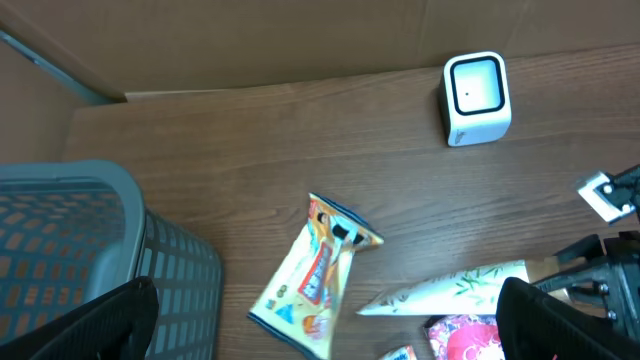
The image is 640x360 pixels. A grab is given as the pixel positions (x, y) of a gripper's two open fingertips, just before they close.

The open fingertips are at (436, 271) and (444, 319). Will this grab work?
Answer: Yes

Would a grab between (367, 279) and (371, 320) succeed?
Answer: No

